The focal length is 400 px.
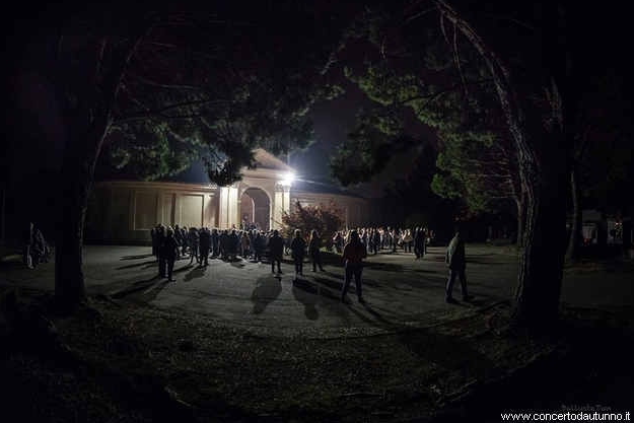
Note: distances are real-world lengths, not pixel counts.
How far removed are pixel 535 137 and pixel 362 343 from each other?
4.17 metres

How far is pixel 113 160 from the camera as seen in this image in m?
13.2

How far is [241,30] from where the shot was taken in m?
8.94

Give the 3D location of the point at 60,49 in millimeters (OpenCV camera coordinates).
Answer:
(-5250, -3319, 8123)

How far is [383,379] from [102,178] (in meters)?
32.2

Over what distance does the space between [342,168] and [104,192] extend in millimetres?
28937

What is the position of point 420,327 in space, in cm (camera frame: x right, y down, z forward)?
(186, 208, 718)

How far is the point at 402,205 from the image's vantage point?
53.1 meters

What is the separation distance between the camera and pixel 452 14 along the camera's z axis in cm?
683

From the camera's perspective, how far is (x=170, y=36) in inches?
358

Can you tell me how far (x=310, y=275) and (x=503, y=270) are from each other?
8.32m

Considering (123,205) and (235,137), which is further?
(123,205)

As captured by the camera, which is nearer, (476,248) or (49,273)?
(49,273)

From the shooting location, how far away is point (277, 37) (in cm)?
898

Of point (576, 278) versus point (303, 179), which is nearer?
point (576, 278)

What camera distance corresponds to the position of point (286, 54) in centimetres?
923

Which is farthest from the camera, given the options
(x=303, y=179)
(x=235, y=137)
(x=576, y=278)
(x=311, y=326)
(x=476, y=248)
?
(x=303, y=179)

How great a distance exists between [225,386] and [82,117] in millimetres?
6155

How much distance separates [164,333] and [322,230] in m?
16.8

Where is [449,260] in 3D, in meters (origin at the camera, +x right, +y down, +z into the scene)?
(3.24, 1.19, 9.75)

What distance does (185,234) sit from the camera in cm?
2192

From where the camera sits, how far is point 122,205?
103 feet

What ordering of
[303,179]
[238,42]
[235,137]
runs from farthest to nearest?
[303,179]
[235,137]
[238,42]
